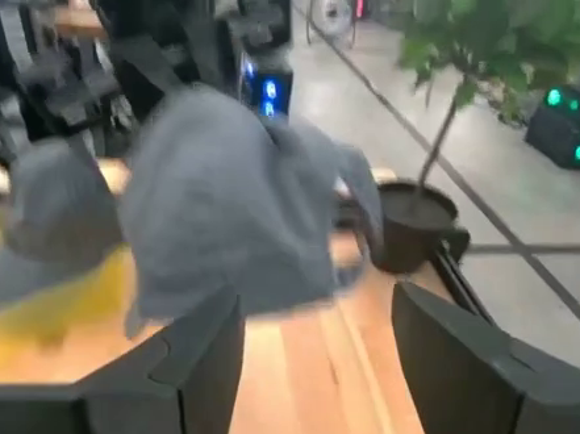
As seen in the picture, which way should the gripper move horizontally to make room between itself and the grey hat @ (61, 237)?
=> right
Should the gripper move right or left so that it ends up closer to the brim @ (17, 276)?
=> left
